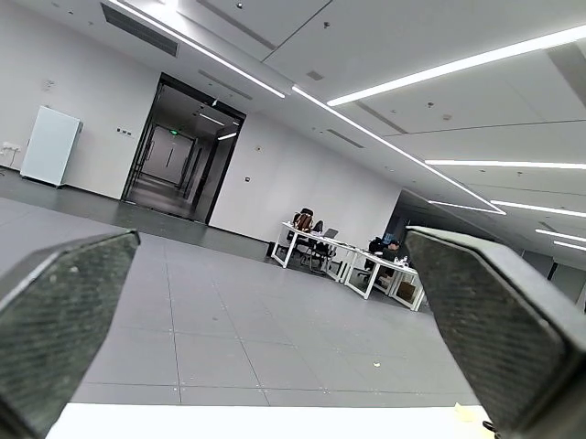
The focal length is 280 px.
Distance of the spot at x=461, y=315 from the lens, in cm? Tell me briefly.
The spot at x=461, y=315 sits 6.6 centimetres from the camera.
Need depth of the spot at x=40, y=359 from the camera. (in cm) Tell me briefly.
The camera is separated from the spot at x=40, y=359 by 5.3 centimetres.
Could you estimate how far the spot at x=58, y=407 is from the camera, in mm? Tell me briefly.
The camera sees the spot at x=58, y=407 at a depth of 59 millimetres.
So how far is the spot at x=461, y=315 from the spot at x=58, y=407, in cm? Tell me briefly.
The spot at x=461, y=315 and the spot at x=58, y=407 are 9.3 centimetres apart.
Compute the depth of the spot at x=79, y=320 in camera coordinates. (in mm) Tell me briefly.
The camera sees the spot at x=79, y=320 at a depth of 65 millimetres.
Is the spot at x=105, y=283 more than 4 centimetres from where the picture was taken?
yes
